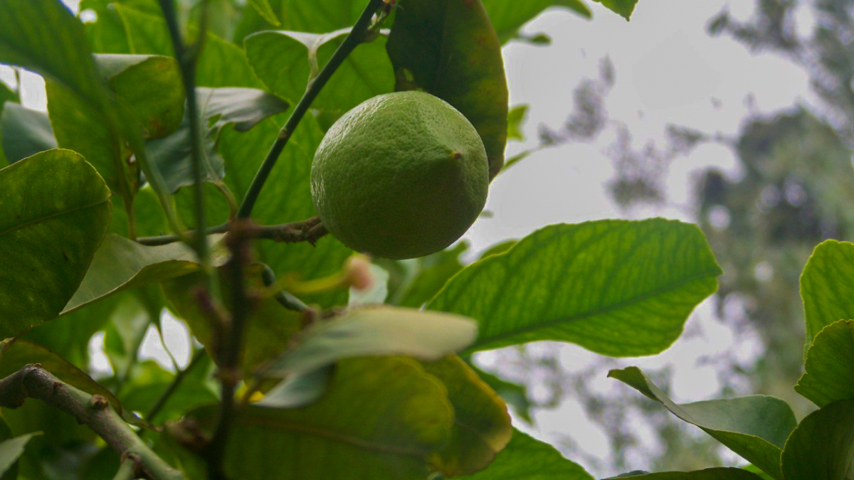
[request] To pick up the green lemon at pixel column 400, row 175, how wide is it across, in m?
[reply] Approx. 0.05 meters.
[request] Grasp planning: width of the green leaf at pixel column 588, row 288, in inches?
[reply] Approx. 2 inches.
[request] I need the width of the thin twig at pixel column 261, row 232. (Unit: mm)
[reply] Approx. 3 millimeters.
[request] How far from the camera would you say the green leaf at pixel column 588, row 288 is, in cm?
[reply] Approx. 40 centimeters.
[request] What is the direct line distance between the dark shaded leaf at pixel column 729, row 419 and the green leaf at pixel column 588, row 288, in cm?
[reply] Approx. 7 centimeters.
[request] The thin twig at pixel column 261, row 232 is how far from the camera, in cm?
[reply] Approx. 37 centimeters.
